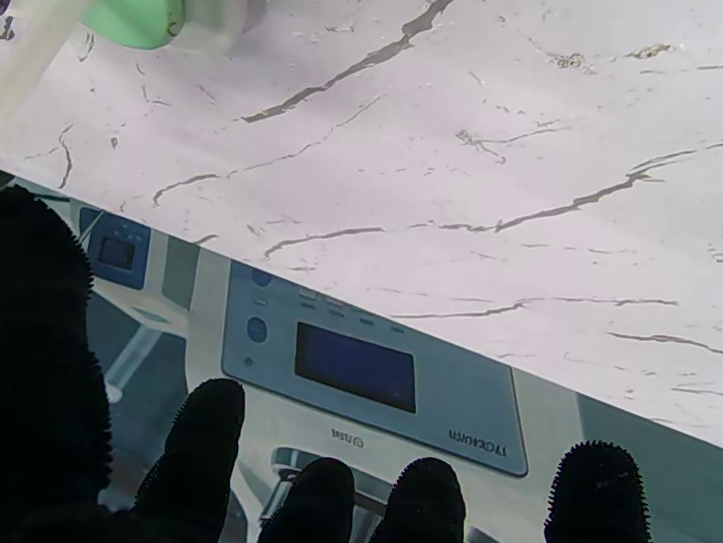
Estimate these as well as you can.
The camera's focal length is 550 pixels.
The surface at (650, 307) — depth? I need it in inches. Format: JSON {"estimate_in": 9.6}
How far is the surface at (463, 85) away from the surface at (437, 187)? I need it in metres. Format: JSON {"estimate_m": 0.056}
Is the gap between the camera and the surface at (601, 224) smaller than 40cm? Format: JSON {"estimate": true}
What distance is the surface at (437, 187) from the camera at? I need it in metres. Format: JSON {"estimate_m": 0.226}
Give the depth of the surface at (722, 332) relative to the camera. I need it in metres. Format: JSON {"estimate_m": 0.238}
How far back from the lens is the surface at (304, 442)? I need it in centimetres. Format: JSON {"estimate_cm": 52.5}
